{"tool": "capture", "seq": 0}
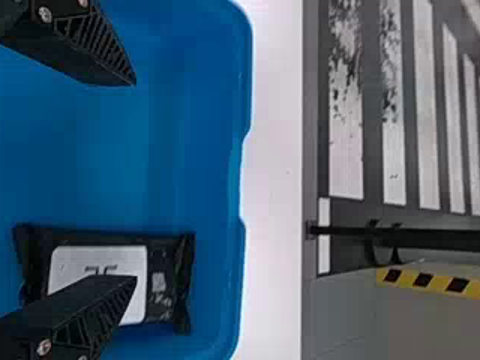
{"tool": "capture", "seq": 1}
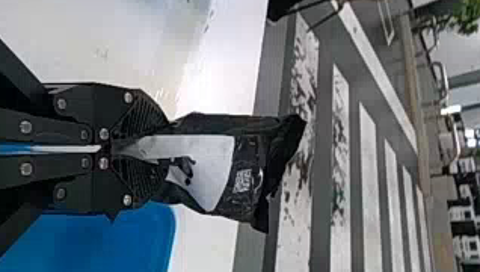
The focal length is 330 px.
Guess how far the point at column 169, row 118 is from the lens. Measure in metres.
roughly 0.44 m
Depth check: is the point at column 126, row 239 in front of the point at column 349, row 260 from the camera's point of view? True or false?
true
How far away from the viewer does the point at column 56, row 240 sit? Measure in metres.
roughly 0.31 m
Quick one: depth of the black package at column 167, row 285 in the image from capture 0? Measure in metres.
roughly 0.29 m
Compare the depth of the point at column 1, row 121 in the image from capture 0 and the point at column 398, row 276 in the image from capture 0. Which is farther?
the point at column 398, row 276 in the image from capture 0
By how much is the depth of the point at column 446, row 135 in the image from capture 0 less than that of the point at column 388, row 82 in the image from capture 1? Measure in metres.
1.79 m
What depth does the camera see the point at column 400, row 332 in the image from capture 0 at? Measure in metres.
roughly 1.96 m
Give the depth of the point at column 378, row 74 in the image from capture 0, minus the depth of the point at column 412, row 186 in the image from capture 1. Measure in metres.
-2.76 m
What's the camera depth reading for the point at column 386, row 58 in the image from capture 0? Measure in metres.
roughly 2.51 m
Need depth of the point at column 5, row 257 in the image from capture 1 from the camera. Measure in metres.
roughly 0.28 m
